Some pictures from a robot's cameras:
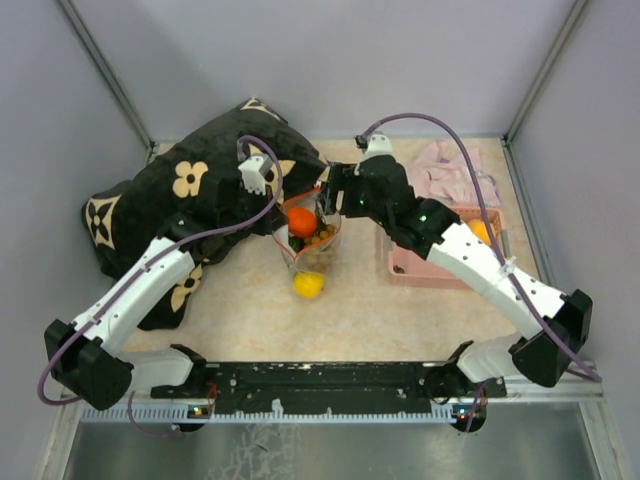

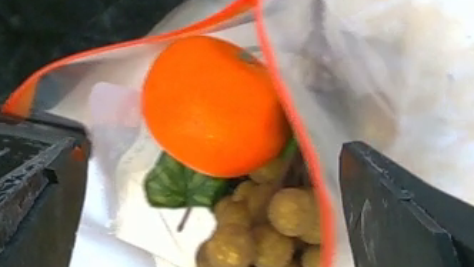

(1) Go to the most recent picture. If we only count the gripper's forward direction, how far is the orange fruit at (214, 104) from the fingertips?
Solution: Around 7.3 centimeters to go.
